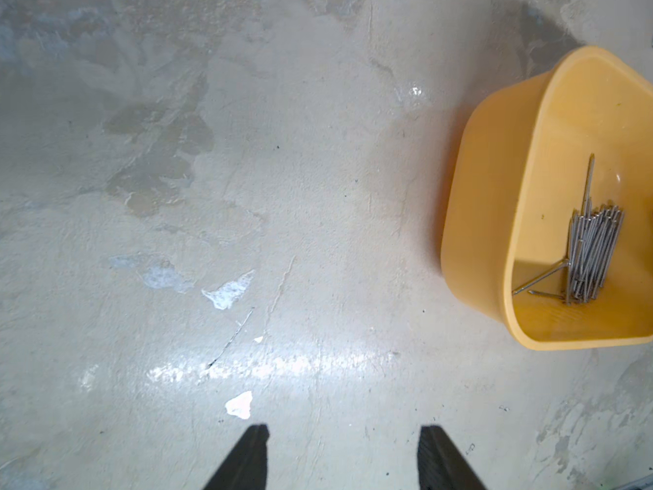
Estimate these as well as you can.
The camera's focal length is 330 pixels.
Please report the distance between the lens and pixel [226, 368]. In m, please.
I'd estimate 0.205 meters.

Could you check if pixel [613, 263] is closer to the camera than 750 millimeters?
yes

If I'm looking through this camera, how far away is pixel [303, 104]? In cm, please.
Maybe 19.9 centimeters.

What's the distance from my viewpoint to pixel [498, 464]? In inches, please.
12.2 inches.

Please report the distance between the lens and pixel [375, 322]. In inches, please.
It's 9.3 inches away.

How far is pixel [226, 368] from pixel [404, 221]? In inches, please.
My estimate is 5.8 inches.

